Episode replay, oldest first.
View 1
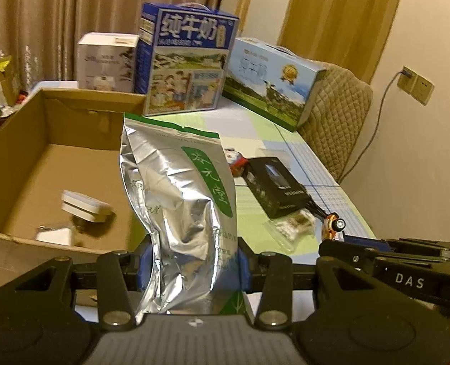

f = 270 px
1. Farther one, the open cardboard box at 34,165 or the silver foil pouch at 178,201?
the open cardboard box
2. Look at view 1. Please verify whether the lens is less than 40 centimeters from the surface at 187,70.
no
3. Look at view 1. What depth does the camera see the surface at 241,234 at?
approximately 43.5 centimeters
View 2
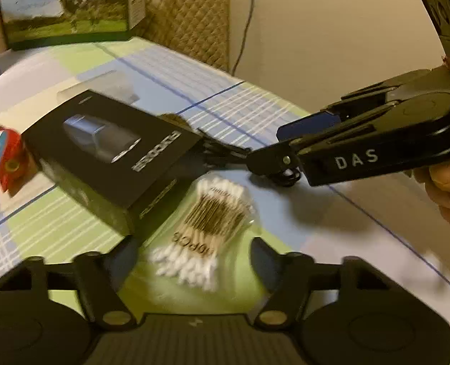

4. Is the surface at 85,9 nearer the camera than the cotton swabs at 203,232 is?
no
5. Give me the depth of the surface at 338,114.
approximately 18.3 centimeters
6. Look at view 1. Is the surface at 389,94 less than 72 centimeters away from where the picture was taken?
no
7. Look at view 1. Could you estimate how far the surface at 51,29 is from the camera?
approximately 115.8 centimeters
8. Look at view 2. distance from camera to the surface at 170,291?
approximately 15.1 centimeters
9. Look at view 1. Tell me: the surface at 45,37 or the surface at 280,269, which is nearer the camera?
the surface at 280,269
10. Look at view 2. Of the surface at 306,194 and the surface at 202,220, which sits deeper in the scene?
the surface at 306,194
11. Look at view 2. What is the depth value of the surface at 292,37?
approximately 70.7 centimeters
